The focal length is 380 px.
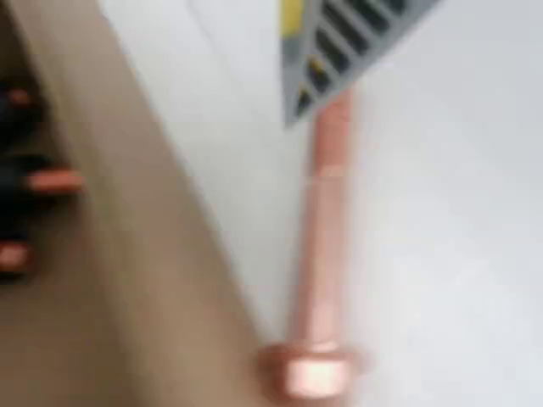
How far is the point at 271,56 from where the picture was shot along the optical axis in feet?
0.622

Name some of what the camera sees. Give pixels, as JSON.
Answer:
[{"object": "copper bolt", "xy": [327, 246]}]
